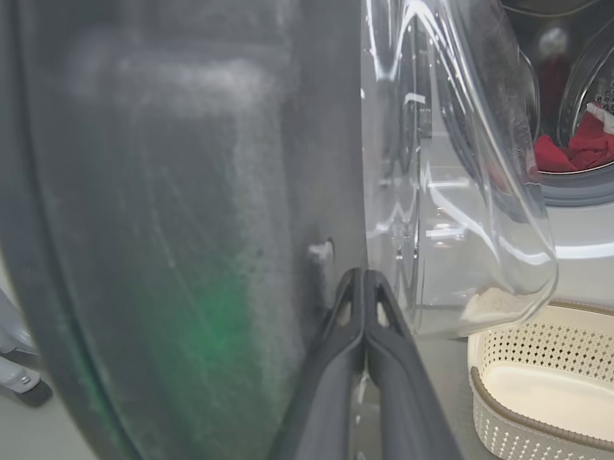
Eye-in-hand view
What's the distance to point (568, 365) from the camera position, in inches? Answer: Around 19.6in.
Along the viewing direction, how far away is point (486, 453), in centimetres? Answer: Roughly 43.6cm from the viewpoint.
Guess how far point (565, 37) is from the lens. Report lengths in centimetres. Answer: 39.8cm.
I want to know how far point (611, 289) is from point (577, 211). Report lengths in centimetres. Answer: Estimated: 13.7cm.
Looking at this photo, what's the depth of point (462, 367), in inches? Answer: Point (462, 367) sits about 21.0in away.
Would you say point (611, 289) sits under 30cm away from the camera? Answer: no
